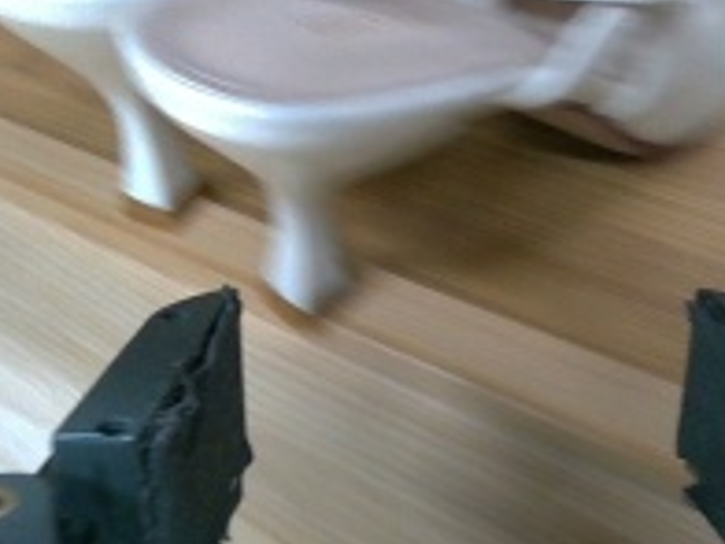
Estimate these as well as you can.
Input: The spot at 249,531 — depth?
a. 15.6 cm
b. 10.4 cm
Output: a
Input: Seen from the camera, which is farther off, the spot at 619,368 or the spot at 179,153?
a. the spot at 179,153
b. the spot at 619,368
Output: a
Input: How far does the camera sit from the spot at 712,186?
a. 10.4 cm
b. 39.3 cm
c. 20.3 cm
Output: c
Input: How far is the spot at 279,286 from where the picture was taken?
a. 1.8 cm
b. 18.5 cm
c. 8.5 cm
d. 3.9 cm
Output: b
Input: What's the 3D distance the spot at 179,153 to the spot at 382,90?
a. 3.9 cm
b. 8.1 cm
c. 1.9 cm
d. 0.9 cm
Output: b
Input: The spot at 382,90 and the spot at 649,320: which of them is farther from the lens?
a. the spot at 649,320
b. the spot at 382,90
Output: a
